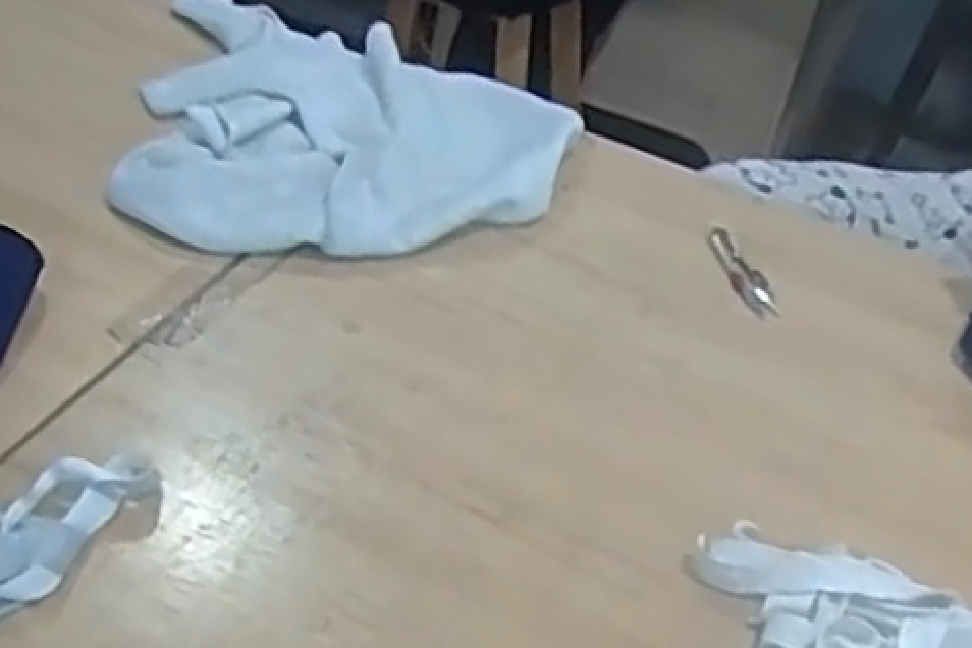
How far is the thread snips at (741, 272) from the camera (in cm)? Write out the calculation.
Endpoints: (708, 231), (775, 315)
Physical span ~ 8.6 cm
Span in pixels = sqrt((775 - 708)**2 + (315 - 231)**2) = 107 px
Focal length ~ 1230 px
Depth = focal length * physical span / span in pixels = 1230 * 8.6 / 107 = 98.9 cm
